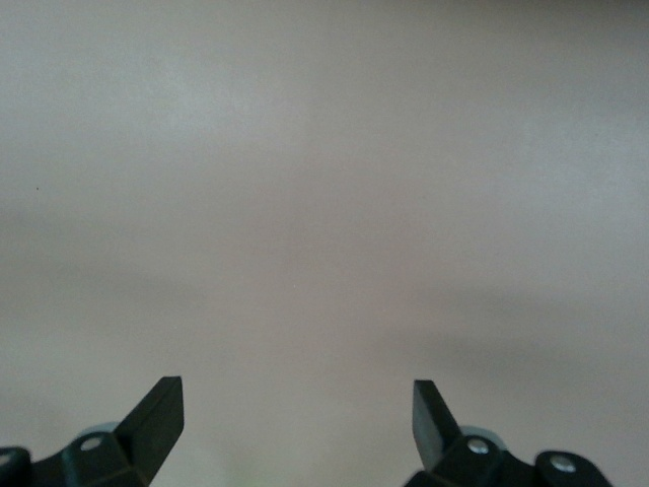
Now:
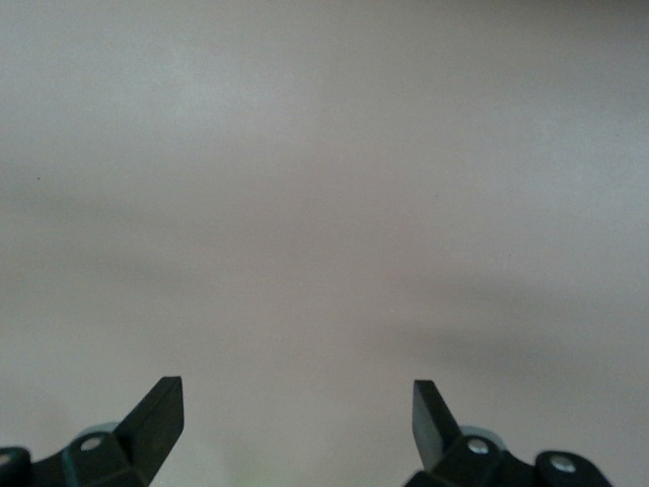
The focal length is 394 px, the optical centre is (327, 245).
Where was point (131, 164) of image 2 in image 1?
[127, 173]
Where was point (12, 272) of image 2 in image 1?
[13, 280]
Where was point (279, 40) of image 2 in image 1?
[268, 50]
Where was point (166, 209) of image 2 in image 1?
[162, 215]
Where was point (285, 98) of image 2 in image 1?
[275, 106]
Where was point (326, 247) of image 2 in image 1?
[317, 249]
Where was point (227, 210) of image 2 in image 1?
[221, 215]
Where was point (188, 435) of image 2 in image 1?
[186, 437]
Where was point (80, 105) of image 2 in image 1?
[78, 116]
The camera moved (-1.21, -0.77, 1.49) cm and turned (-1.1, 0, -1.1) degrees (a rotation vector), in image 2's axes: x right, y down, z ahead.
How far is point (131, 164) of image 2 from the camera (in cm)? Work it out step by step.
In image 1: (127, 173)
Lens distortion: small
With the camera's turn undone = (127, 173) rotated by (1.1, 0, 1.1) degrees = (128, 161)
Shift in x = 128 − 131 = -3 px, too small to triangulate
Depth ≈ 54.3 cm
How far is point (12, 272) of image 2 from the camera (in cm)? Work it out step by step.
In image 1: (13, 280)
Lens distortion: small
With the camera's turn undone = (13, 280) rotated by (1.1, 0, 1.1) degrees = (13, 266)
Shift in y = 266 − 272 = -6 px, too small to triangulate
Depth ≈ 58.7 cm
